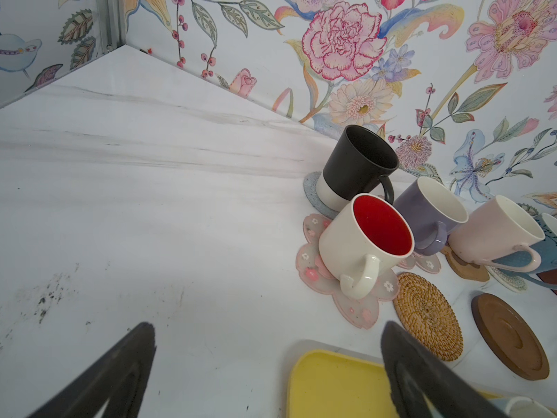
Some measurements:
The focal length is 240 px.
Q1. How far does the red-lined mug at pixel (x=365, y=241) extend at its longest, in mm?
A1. It measures roughly 112 mm.

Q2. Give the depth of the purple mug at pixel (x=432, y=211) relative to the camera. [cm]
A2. Its depth is about 33.5 cm.

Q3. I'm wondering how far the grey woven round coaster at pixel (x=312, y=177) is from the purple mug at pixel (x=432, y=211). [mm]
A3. Roughly 186 mm in a straight line.

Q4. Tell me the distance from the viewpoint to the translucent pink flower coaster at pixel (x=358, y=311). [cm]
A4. Approximately 28.8 cm.

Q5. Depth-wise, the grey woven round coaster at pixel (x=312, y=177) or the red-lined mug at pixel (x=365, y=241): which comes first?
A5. I'd say the red-lined mug.

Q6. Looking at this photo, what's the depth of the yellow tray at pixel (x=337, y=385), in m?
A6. That's 0.225 m.

